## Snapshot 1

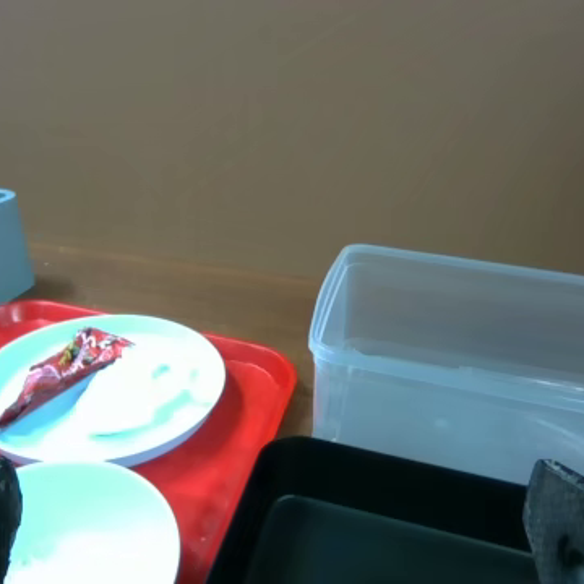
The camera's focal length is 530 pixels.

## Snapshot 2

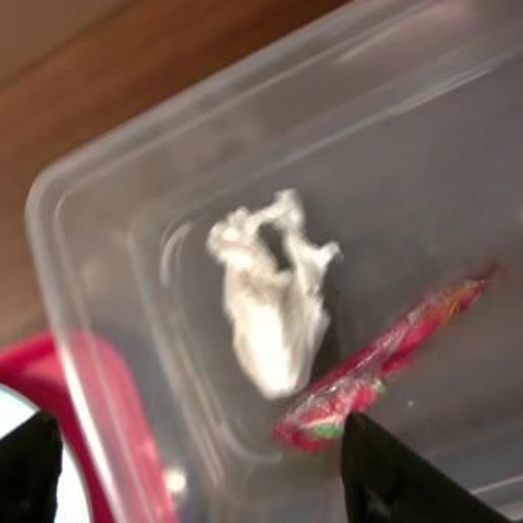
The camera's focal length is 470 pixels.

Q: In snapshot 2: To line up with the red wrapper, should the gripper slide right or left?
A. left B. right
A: B.
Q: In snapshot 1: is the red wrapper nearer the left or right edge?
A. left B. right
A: A.
